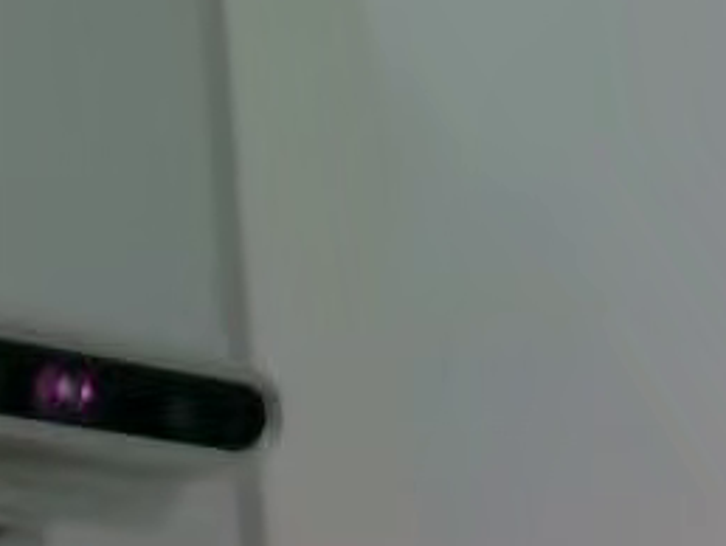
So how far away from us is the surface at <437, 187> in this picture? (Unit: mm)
1004 mm

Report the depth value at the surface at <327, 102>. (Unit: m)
1.209 m

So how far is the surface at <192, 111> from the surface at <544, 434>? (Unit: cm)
66.1 cm

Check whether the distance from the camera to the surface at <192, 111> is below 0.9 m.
no

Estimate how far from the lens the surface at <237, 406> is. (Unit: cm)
40.2 cm

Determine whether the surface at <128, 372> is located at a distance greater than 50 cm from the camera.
no

